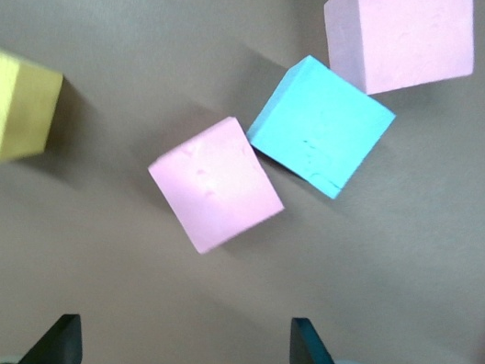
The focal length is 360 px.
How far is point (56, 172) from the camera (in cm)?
27.2
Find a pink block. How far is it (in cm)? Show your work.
Pixel: (215, 184)
Opposite edges: (189, 140), (240, 232)
Size in pixels = √((240 − 189)² + (232 − 140)²) = 105 px
Physical size ≈ 6.4 cm
Distance = focal length × physical size ÷ size in pixels = 360 × 6.4 ÷ 105 = 21.9 cm
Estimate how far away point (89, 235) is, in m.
0.283
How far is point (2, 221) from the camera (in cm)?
28.1
